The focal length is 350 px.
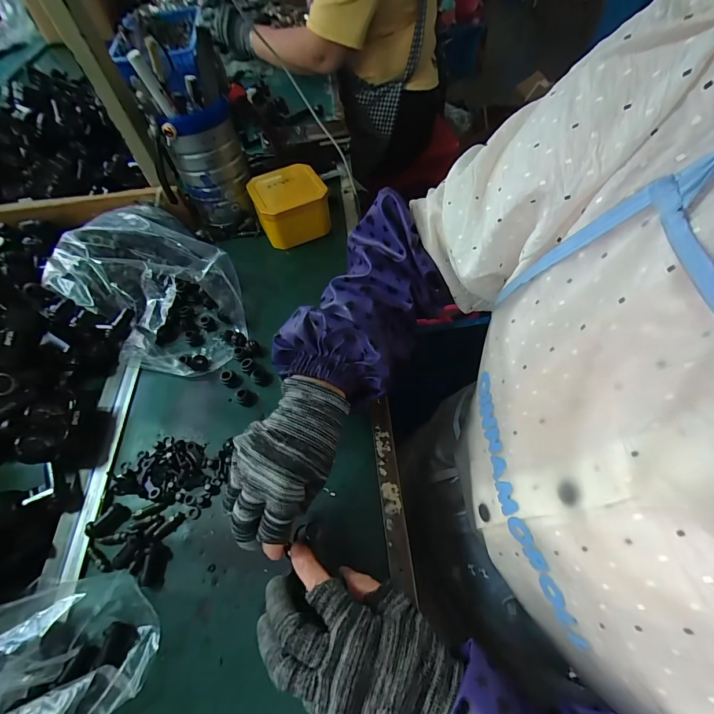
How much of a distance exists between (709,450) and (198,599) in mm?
356

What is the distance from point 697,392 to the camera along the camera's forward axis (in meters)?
0.142

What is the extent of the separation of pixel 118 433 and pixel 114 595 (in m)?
0.159

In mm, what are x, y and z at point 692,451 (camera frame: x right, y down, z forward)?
(136, 38, 143)

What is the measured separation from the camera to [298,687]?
0.212 metres

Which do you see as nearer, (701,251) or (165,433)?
(701,251)

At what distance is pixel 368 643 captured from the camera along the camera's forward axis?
209 mm

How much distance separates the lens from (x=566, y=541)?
187 millimetres

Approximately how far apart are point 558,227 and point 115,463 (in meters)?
0.438

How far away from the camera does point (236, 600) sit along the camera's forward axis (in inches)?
11.65

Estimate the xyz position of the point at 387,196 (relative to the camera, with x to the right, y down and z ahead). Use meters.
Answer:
(0.025, -0.134, 0.296)

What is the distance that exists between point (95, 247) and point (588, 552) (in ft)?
1.881

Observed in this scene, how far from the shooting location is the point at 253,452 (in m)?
0.240

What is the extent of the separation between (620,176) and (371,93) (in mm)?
937

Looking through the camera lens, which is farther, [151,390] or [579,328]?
[151,390]

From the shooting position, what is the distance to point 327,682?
208 mm

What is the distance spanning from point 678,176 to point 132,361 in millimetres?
503

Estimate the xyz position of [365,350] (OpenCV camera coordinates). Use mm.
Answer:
(7, -5, 283)

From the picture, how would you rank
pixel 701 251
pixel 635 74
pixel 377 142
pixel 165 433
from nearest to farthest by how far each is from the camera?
pixel 701 251
pixel 635 74
pixel 165 433
pixel 377 142

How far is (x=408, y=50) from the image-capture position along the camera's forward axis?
85.1 centimetres

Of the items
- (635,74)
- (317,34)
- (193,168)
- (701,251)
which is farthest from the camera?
(317,34)

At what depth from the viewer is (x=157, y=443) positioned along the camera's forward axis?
37.4cm
